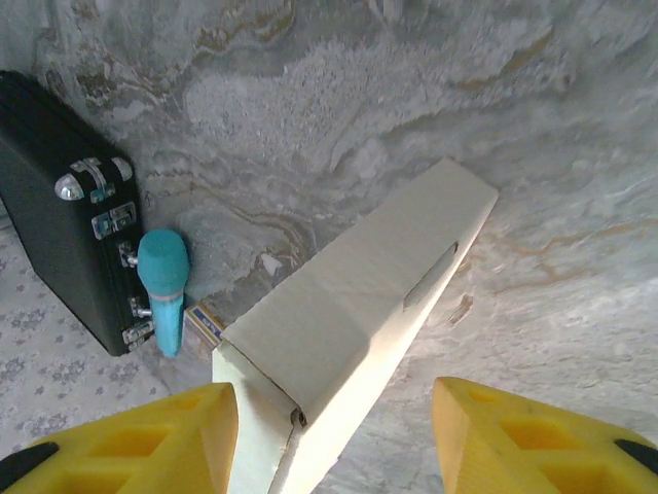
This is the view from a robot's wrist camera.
* **remaining gripper advance to the dark case located at 69,196 (centimeters):** 24.7
* **gripper lateral delta to the dark case located at 69,196 (centimeters; count left as positive):** 21.6
